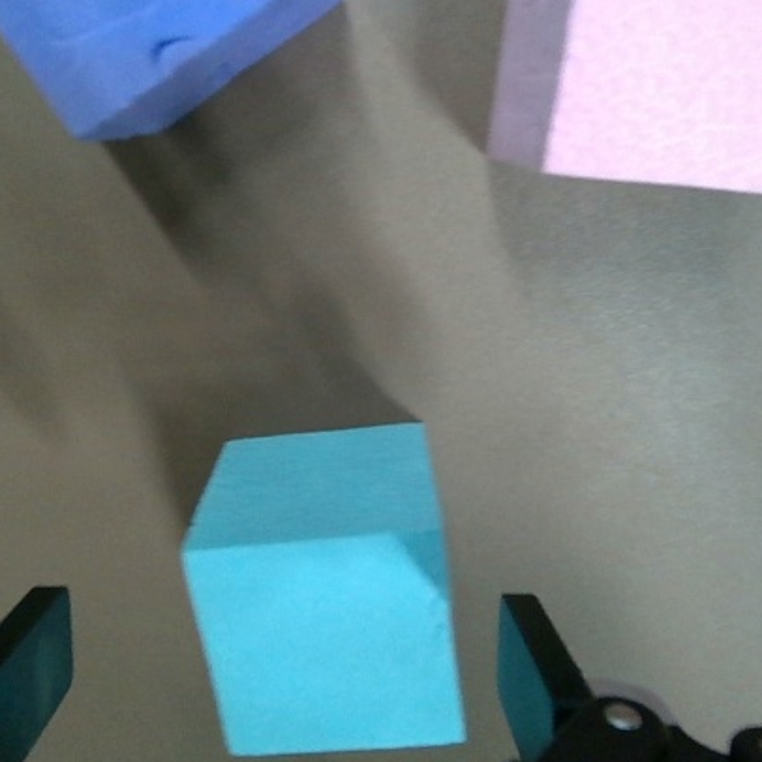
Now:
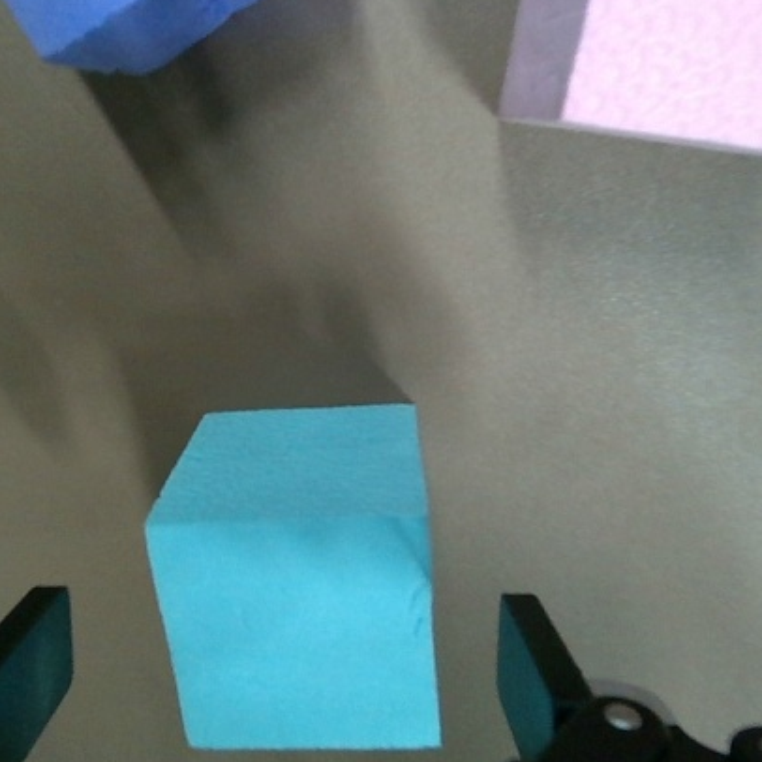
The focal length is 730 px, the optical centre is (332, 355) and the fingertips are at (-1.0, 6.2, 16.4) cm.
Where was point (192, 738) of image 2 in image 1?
[233, 747]
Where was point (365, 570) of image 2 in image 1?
[386, 582]
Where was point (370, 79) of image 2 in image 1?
[367, 126]
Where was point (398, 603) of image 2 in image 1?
[418, 611]
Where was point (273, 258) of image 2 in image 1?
[279, 293]
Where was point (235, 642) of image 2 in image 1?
[269, 655]
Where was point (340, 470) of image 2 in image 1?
[357, 488]
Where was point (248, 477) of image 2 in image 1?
[272, 501]
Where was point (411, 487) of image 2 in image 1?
[425, 502]
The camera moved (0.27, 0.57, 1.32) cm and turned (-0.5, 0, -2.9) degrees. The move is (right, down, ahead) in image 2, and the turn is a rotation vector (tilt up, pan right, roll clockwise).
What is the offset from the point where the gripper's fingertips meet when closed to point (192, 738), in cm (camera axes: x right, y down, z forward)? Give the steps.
Match in image 1: (233, 747)
Lens distortion: small
Corrected for the turn = (233, 747) rotated by (0.5, 0, 2.9) degrees = (214, 733)
Shift in x = 214 - 192 = 22 px
Pixels from centre = 214 - 332 = -118 px
Depth = (focal length * move right - pixels from centre * move ahead) / shift = (730 * 0.27 - (-118) * 1.32) / 22 = (197.1 - (-155.76)) / 22 = 352.86 / 22 = 16.0 cm
Right of the camera = (x - centre x) * depth / focal length = (192 - 332) * 16.0 / 730 = -3.1 cm
Down from the camera = (y - centre y) * depth / focal length = (738 - 355) * 16.0 / 730 = 8.4 cm
Offset = (right, down, depth) - fingertips = (-3.1, 8.4, 16.0) - (-1.0, 6.2, 16.4) = (-2.1, 2.2, -0.4) cm
Between the fingers? no
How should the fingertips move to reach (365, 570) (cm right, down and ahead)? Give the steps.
Match in image 1: (386, 582)
Lens distortion: small
Corrected for the turn = (386, 582) rotated by (0.5, 0, 2.9) degrees = (374, 577)
Shift in x = 374 - 365 = 9 px, too small to triangulate
Estimated depth ~ 14.4 cm
Right of the camera = (x - centre x) * depth / focal length = (365 - 332) * 14.4 / 730 = 0.7 cm
Down from the camera = (y - centre y) * depth / focal length = (570 - 355) * 14.4 / 730 = 4.2 cm
Offset = (right, down, depth) - fingertips = (0.7, 4.2, 14.4) - (-1.0, 6.2, 16.4) = (1.7, -2.0, -2.0) cm
Between the fingers? no
